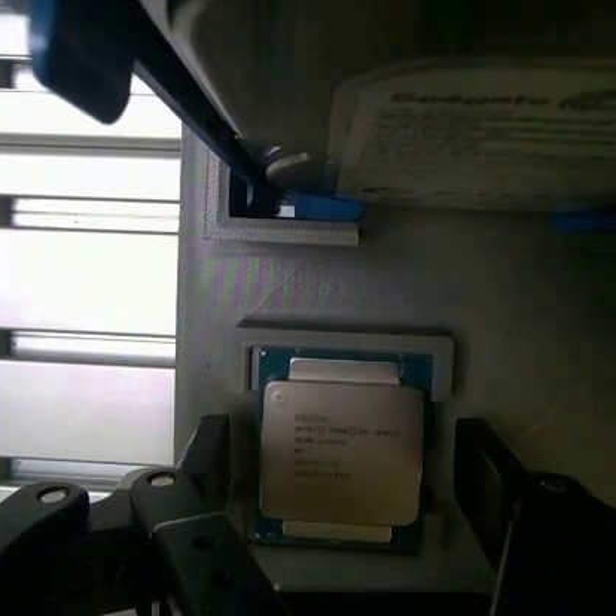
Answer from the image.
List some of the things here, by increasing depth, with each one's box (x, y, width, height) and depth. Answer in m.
- gray corner bracket: [204, 152, 155, 95]; 0.123 m
- computer processor chip: [260, 381, 164, 144]; 0.152 m
- gray corner bracket: [231, 324, 223, 79]; 0.156 m

